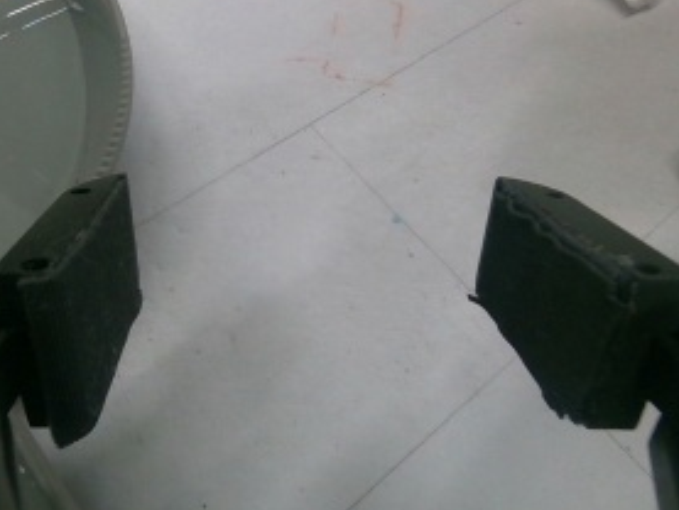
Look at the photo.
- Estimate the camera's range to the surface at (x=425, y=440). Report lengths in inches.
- Its depth is about 5.3 inches.
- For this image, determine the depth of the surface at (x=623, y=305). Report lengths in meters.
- Depth: 0.079 meters.
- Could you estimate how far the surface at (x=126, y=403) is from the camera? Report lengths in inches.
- I'd say 5.0 inches.
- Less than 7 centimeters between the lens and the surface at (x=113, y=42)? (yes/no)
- No
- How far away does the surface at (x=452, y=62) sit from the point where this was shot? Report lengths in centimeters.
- It's about 19.4 centimeters away.
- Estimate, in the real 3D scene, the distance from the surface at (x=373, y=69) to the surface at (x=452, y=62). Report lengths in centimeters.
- Straight line: 2.9 centimeters.
